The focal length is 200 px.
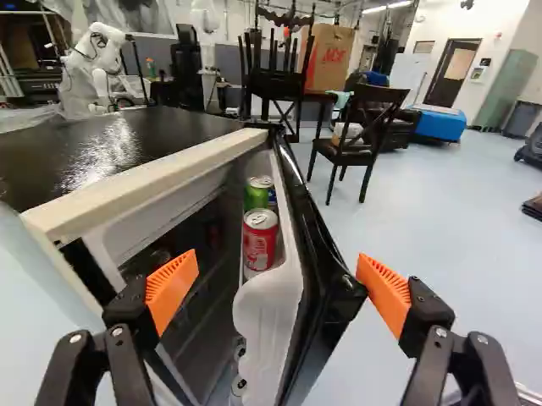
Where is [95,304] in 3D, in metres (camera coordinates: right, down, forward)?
(-0.212, 0.106, 0.228)

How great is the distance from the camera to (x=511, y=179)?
8.510 feet

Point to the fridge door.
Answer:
(315, 254)

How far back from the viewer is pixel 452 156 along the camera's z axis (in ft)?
10.473

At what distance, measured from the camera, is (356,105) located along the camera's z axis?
4.316ft

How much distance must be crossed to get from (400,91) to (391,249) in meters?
1.032

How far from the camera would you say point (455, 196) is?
207.5cm

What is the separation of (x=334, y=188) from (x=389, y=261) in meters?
0.932

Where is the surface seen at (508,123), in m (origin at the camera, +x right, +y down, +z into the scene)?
(5.554, -2.164, 4.712)

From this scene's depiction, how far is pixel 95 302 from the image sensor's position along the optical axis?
0.226m

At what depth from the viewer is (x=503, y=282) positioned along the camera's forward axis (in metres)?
1.213

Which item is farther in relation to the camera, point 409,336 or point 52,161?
point 52,161

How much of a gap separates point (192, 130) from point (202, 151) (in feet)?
0.436

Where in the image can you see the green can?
(255, 194)

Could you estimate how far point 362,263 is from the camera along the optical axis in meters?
0.163

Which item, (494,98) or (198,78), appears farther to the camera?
(494,98)

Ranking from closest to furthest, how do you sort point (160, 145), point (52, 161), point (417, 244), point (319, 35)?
point (52, 161) < point (160, 145) < point (417, 244) < point (319, 35)

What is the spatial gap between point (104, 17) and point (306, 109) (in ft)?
9.899

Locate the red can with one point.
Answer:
(258,241)

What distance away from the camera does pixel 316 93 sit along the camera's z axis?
2.299 metres
